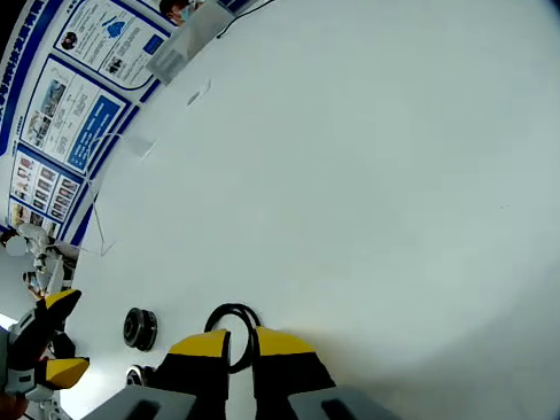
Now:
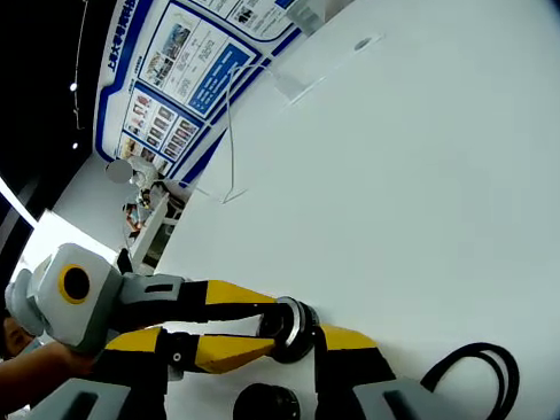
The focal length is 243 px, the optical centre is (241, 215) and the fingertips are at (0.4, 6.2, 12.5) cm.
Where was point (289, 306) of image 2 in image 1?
[135, 314]
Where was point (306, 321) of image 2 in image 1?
[144, 321]
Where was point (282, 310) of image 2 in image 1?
[132, 317]
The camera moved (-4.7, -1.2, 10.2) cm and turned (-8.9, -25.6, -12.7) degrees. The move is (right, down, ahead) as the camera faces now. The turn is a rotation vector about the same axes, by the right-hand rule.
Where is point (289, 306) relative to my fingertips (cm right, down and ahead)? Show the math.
Same point in image 1: (135, 314)
Lens distortion: too large to triangulate
Estimated depth ≈ 13.9 cm
Right of the camera ≈ 3.0 cm
Down from the camera ≈ 5.6 cm
Offset = (right, down, depth) − fingertips = (3.0, 5.6, 13.9) − (0.4, 6.2, 12.5) = (2.6, -0.6, 1.4) cm
Would the fingertips close on that exact spot? maybe
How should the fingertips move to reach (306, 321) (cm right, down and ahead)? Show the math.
Same point in image 1: (144, 321)
Lens distortion: too large to triangulate
Estimated depth ≈ 12.9 cm
Right of the camera ≈ 3.8 cm
Down from the camera ≈ 6.2 cm
Offset = (right, down, depth) − fingertips = (3.8, 6.2, 12.9) − (0.4, 6.2, 12.5) = (3.4, 0.0, 0.4) cm
Would the fingertips close on that exact spot? maybe
